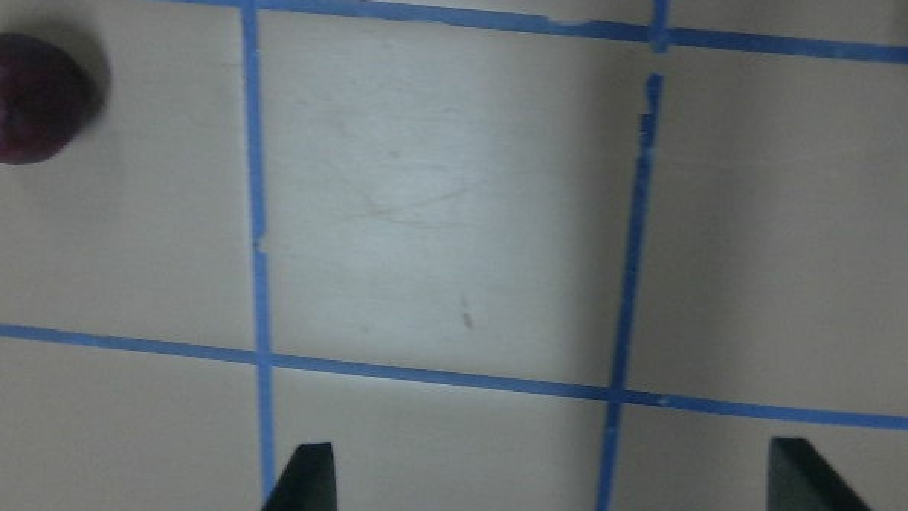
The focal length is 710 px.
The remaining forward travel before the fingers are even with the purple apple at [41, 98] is 0.24 metres.
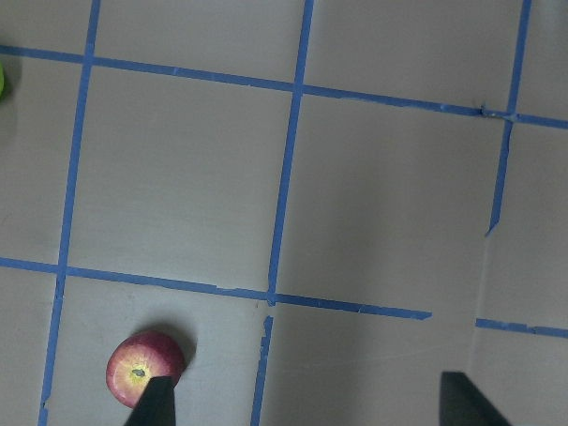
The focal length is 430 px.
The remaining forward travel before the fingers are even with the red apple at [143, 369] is 0.26 metres.
